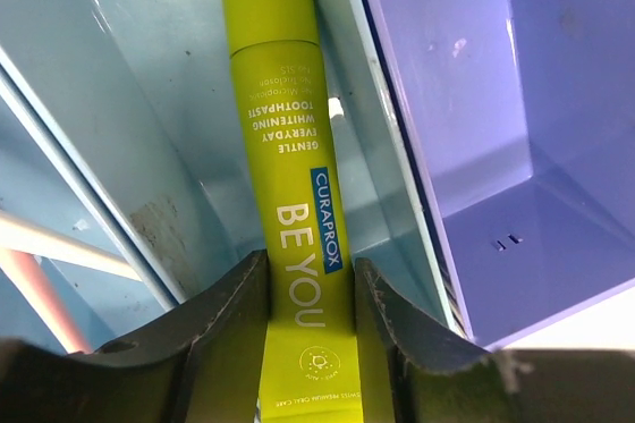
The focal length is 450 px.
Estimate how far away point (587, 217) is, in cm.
17.4
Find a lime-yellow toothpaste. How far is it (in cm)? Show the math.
Location: (289, 153)
Edge pixels: (256, 202), (340, 194)
Size in pixels = sqrt((340 - 256)^2 + (202 - 194)^2) = 84 px
Physical size: about 2.6 cm
Distance from the camera = focal length * physical size / size in pixels = 450 * 2.6 / 84 = 13.9 cm
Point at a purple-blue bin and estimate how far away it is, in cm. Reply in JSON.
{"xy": [533, 107], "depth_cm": 18.4}
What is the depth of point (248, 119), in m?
0.133
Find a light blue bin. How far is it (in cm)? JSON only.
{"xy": [171, 85], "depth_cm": 16.0}
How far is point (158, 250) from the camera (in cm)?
12.1
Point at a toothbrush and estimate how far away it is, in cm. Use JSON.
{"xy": [34, 234], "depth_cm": 13.4}
